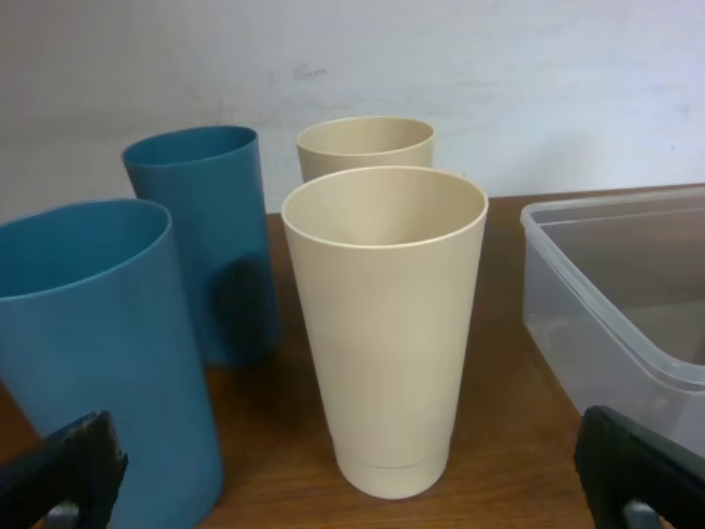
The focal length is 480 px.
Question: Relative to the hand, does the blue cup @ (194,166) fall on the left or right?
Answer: Left.

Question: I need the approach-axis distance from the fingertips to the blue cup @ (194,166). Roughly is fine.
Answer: ~21 centimeters.

